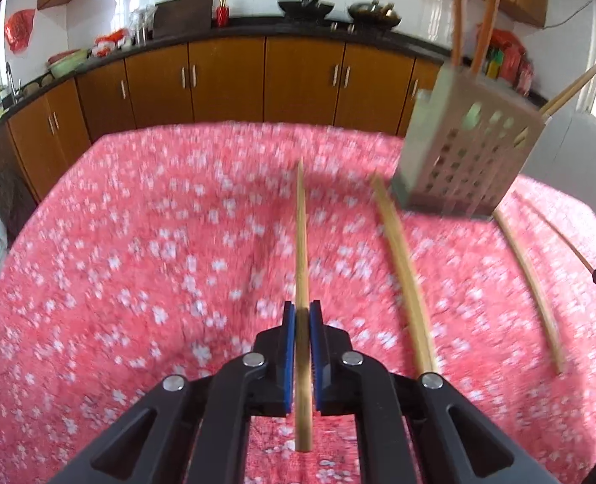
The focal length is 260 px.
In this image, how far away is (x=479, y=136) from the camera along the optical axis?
16.8 cm

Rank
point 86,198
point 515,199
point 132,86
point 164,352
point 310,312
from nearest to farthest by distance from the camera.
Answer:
1. point 310,312
2. point 164,352
3. point 86,198
4. point 515,199
5. point 132,86

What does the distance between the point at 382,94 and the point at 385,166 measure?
3.831 feet

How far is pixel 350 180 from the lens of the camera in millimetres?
263

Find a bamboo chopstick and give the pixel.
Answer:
[301, 241]

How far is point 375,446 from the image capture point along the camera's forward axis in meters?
0.04

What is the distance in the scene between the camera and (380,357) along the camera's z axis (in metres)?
0.14

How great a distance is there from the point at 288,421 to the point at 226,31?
1385 millimetres

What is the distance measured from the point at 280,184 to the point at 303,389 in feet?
0.63

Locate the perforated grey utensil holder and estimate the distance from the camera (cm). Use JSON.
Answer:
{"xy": [467, 157], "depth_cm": 18.7}

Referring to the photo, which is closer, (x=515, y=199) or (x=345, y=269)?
(x=345, y=269)

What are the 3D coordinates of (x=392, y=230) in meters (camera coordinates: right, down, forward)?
(0.081, -0.010, 0.211)

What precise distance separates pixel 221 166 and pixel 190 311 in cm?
16.9

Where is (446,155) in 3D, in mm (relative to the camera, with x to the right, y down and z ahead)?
(129, -75, 189)

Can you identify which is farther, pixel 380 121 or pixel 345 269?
pixel 380 121

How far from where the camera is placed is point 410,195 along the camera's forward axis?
0.23 metres

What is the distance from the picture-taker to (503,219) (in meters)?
0.24

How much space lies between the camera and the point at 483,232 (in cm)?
22.9

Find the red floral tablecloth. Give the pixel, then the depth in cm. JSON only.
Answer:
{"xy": [134, 266], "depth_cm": 17.0}

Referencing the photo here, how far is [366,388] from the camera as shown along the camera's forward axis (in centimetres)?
6.3
